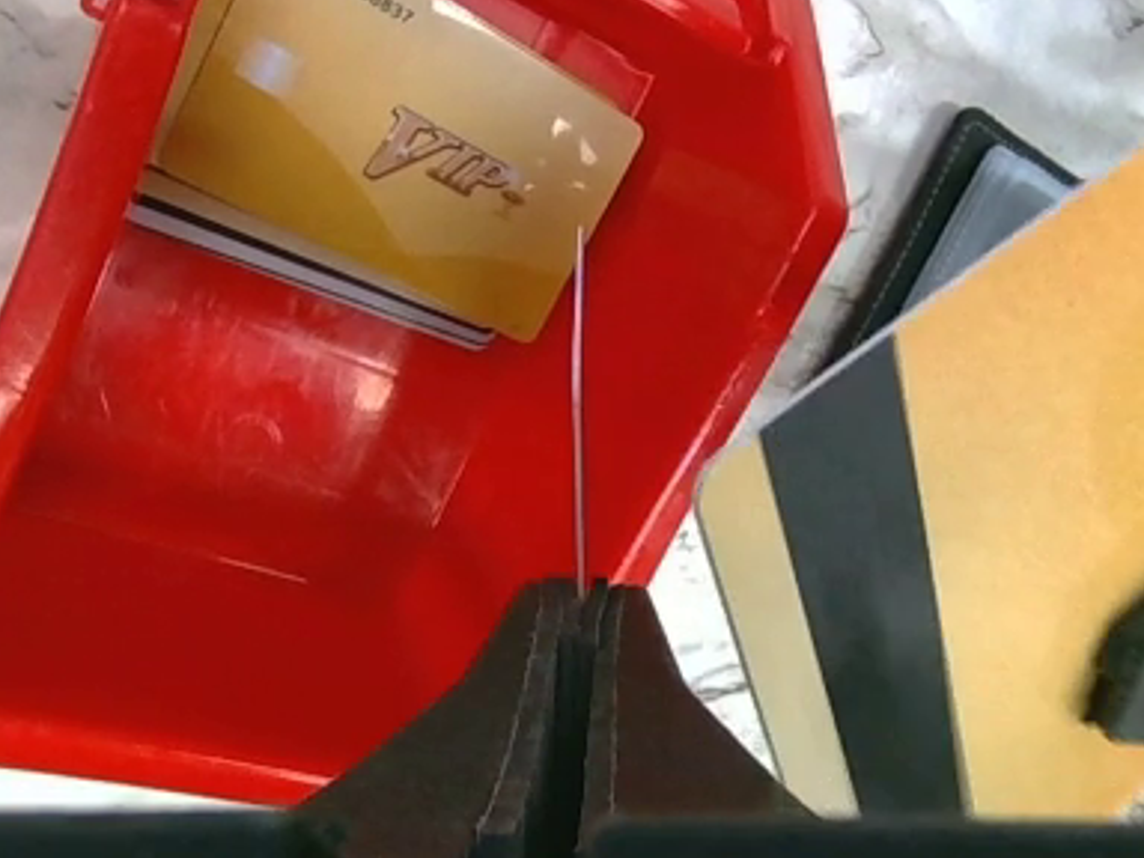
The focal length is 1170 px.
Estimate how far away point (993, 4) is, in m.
0.297
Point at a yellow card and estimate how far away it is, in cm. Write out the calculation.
Position in the image: (350, 111)
Endpoints: (317, 256), (453, 4)
Size in the image = √((453 - 317)² + (256 - 4)²) = 286 px
True size ≈ 5.6 cm
Depth = focal length × true size / size in the image = 1170 × 5.6 / 286 = 22.9 cm
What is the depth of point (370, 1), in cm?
22.1
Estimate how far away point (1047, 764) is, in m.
0.123
